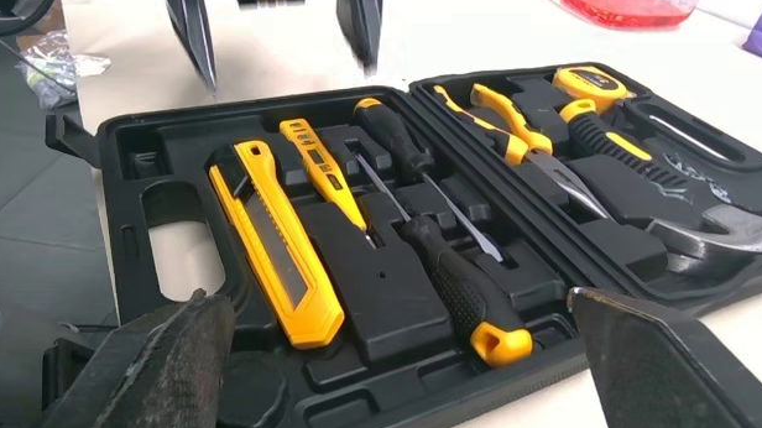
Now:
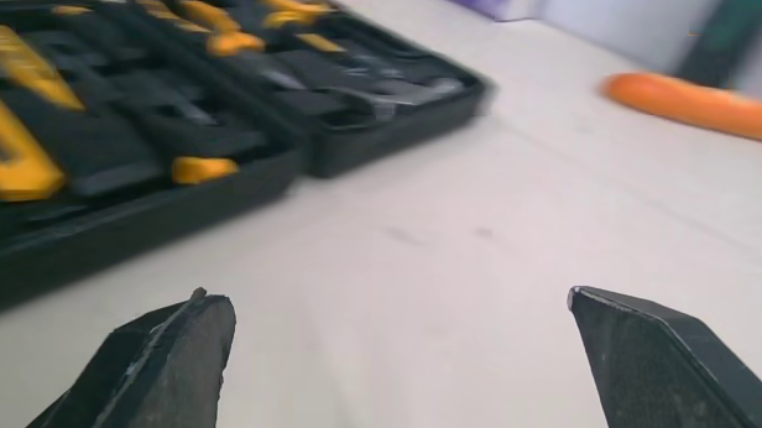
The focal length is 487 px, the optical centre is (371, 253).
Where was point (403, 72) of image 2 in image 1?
[736, 194]
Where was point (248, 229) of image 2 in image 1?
[532, 419]
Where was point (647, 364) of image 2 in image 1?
on the gripper
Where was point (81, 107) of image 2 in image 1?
[364, 226]
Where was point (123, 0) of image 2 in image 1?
[412, 89]
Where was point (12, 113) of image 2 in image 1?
[306, 234]
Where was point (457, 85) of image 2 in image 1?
out of view
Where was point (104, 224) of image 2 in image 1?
[388, 426]
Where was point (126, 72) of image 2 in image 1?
[410, 177]
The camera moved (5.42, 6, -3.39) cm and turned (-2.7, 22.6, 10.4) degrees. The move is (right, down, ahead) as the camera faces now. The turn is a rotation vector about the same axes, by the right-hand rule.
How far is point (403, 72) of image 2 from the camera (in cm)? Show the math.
In image 1: (736, 194)
Lens distortion: too large to triangulate
Depth ≈ 36.1 cm
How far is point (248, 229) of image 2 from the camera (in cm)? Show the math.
In image 1: (532, 419)
Lens distortion: small
With the camera's turn undone = (532, 419) rotated by (2.7, -22.6, -10.4) degrees = (358, 372)
Parallax in y = 372 - 229 = 143 px
Pixels from centre = 372 - 253 = 119 px
Depth = (focal length · move down - pixels from centre · move ahead) / parallax = (487 · 6 - 119 · (-3.39)) / 143 = (2922 - (-403.41)) / 143 = 3325.41 / 143 = 23.3 cm
